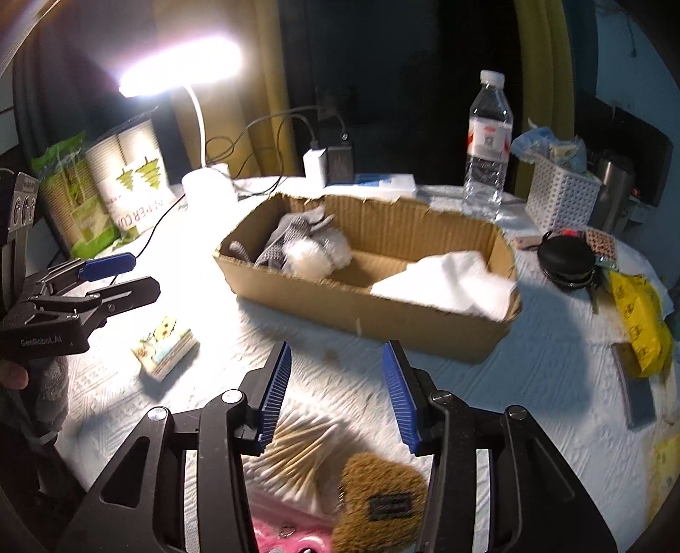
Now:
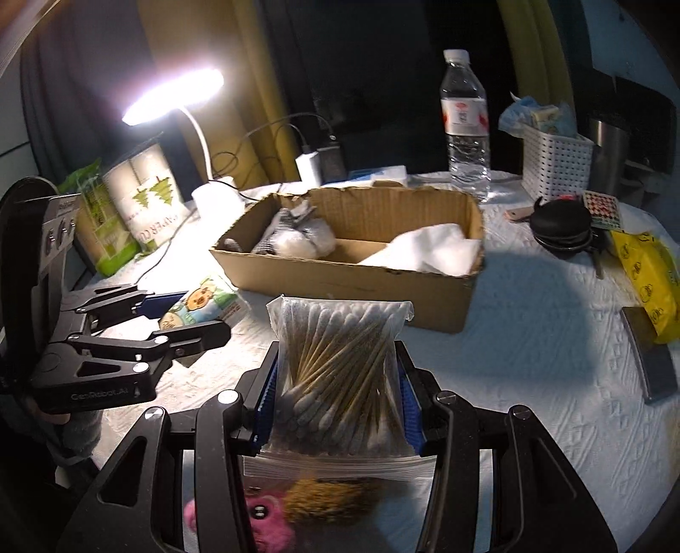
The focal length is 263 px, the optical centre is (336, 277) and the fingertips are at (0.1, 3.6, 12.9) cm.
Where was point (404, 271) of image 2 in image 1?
[454, 313]
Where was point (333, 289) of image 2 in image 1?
[362, 317]
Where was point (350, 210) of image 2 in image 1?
[368, 223]
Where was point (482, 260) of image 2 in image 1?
[519, 305]
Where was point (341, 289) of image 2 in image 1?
[373, 318]
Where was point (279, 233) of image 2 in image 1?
[292, 242]
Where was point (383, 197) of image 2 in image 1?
[407, 214]
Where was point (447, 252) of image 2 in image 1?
[478, 287]
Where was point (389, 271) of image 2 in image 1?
[438, 312]
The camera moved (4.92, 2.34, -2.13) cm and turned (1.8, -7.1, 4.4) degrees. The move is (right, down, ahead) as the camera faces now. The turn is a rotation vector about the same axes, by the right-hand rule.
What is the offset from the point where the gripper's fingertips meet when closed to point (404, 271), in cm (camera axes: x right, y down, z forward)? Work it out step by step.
Same point in image 1: (454, 313)
Lens distortion: too large to triangulate
Depth by eye ≈ 16.1 cm
Right of the camera = (x - centre x) · depth / focal length = (404 - 336) · 16.1 / 263 = 4.2 cm
Down from the camera = (y - centre y) · depth / focal length = (271 - 277) · 16.1 / 263 = -0.4 cm
From the fingertips = (right, down, depth) - fingertips = (4.2, -0.4, 16.1) - (0.1, 3.6, 12.9) = (4.1, -4.0, 3.2) cm
Between the fingers? no
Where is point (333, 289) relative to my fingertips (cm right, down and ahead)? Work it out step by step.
Same point in image 1: (362, 317)
Lens distortion: small
Corrected for the turn = (362, 317) rotated by (-1.8, 7.1, -4.4) degrees = (399, 323)
Shift in x = 399 - 333 = 66 px
Pixels from centre = 399 - 336 = 63 px
Depth = (focal length · move right - pixels from centre · move ahead) / shift = (263 · 4.92 - 63 · (-2.13)) / 66 = (1293.96 - (-134.19)) / 66 = 1428.15 / 66 = 21.6 cm
Right of the camera = (x - centre x) · depth / focal length = (333 - 336) · 21.6 / 263 = -0.2 cm
Down from the camera = (y - centre y) · depth / focal length = (289 - 277) · 21.6 / 263 = 1.0 cm
From the fingertips = (right, down, depth) - fingertips = (-0.2, 1.0, 21.6) - (0.1, 3.6, 12.9) = (-0.3, -2.6, 8.7) cm
Between the fingers? no
